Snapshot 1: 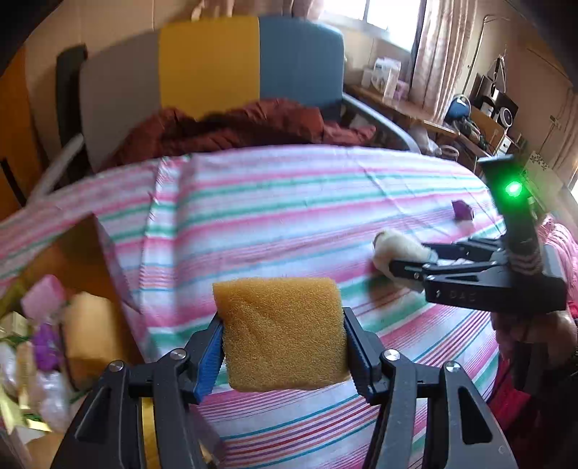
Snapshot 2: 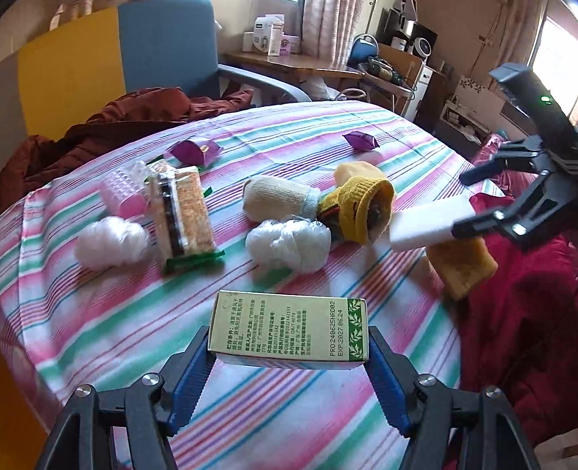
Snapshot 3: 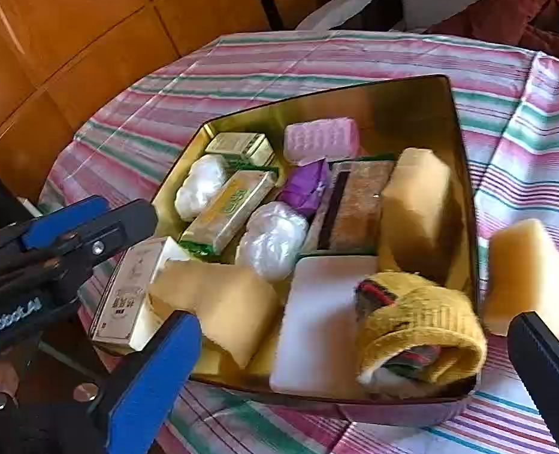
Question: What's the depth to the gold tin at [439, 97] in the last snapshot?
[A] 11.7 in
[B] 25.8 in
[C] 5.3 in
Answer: A

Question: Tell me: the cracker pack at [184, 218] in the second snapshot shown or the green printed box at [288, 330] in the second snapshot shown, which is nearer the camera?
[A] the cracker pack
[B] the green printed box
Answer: B

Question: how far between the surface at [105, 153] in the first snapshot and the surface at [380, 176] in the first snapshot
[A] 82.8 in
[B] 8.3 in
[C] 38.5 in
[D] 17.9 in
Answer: C

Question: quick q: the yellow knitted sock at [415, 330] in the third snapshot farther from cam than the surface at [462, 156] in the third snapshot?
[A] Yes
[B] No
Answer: B

